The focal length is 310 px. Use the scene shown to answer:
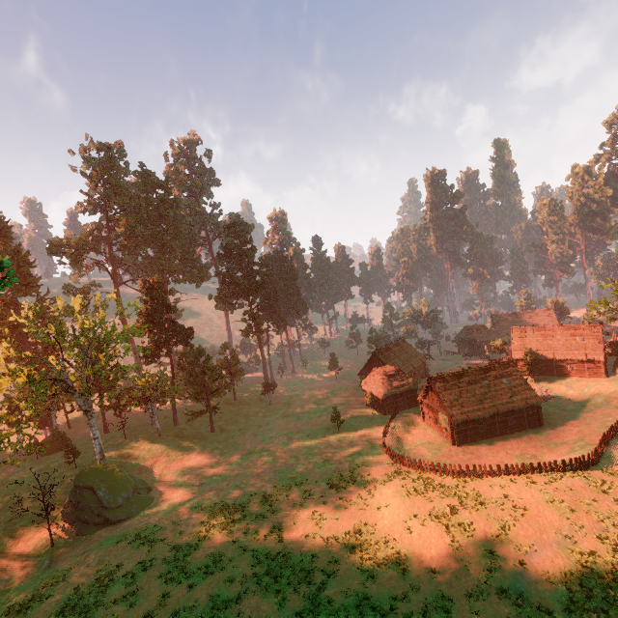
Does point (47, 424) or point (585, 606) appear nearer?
point (585, 606)

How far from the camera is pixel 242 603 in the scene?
20703mm

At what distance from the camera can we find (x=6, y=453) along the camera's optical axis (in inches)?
1969

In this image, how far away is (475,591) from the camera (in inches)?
740

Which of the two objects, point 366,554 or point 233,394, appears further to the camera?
point 233,394

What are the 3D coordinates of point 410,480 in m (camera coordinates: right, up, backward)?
(9.68, -16.29, -29.36)

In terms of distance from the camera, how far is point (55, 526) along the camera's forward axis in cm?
3175

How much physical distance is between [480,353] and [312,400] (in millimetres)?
39656

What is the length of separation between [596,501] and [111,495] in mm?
43954

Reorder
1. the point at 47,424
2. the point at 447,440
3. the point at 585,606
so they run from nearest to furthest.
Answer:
the point at 585,606 → the point at 447,440 → the point at 47,424

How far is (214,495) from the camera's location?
33.9 m

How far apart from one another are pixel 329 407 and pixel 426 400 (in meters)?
16.6

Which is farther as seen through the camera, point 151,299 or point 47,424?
point 47,424

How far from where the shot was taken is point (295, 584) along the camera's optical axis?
2153 cm

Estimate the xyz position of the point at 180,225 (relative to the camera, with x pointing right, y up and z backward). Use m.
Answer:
(-29.39, 19.04, -70.44)

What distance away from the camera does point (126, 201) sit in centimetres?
5816

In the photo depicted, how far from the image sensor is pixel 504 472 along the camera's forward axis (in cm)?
2773

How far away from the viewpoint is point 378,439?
133 feet

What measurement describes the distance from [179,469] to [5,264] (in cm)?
3854

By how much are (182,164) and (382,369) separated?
66.0 m

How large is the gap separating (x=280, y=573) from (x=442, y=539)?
12068 millimetres

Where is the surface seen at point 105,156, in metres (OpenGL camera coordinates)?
(-40.64, 30.41, -61.78)

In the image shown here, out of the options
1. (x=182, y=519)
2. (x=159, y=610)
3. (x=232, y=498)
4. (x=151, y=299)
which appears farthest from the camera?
(x=151, y=299)
